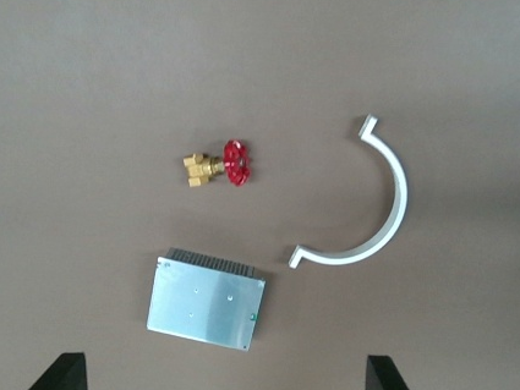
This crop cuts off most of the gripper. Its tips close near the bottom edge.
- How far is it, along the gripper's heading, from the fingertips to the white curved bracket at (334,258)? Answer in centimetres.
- 40.1cm
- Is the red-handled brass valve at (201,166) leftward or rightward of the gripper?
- left
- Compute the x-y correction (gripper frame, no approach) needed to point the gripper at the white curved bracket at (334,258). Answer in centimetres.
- right by 10.3cm / down by 4.0cm
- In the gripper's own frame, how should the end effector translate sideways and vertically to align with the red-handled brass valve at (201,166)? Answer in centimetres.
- left by 5.3cm / up by 6.9cm
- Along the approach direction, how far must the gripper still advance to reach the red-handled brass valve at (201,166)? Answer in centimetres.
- 38.7cm
